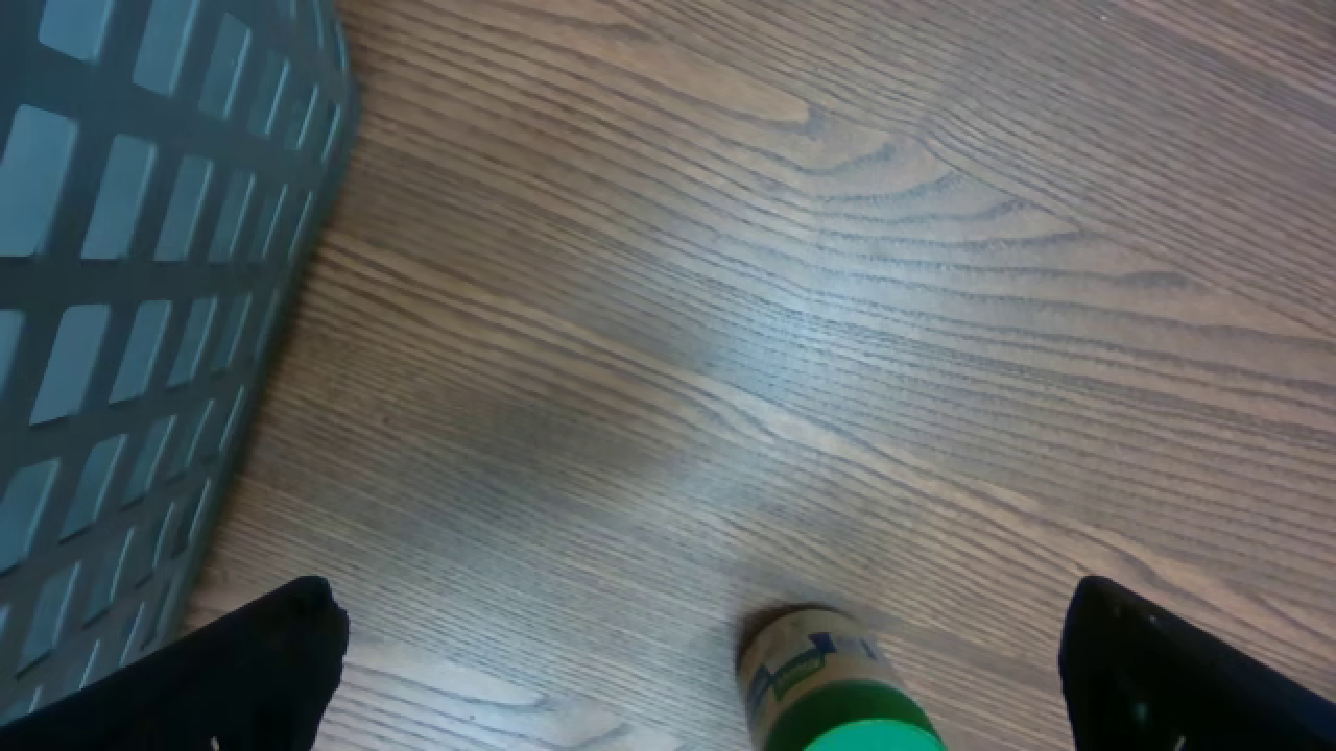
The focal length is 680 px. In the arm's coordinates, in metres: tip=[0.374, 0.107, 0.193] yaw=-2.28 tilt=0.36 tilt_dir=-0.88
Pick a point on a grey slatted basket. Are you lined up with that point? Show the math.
Grey slatted basket: at (178, 101)
Where the gripper would land: (638, 410)
Gap right in the picture ~ -0.104 m
Gap up in the picture ~ 0.087 m
Picture right, in the arm's axes = (cos(yaw), sin(yaw)) = (cos(-2.28), sin(-2.28)) = (-0.651, -0.759)
Picture up, in the arm's axes = (-sin(yaw), cos(yaw)) = (0.759, -0.651)
Move = gap right * picture right + gap up * picture up = -0.104 * (-0.651, -0.759) + 0.087 * (0.759, -0.651) = (0.134, 0.022) m
New position = tip + move = (0.374, 0.107) + (0.134, 0.022) = (0.508, 0.129) m
Distance to move = sqrt(0.134**2 + 0.022**2) = 0.136 m
Lined up (within 0.02 m)? 0.136 >= 0.02, so no
